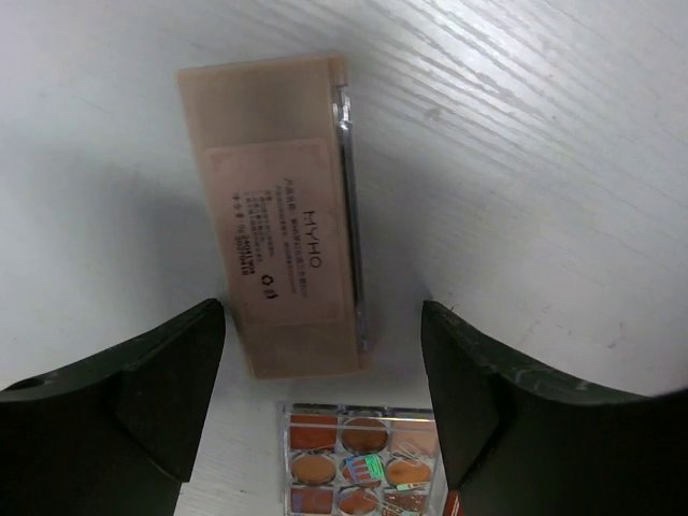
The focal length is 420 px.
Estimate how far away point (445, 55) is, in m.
0.113
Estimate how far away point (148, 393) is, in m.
0.091
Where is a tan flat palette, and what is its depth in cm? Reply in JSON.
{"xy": [282, 231], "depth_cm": 13.0}
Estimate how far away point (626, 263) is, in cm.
13.8
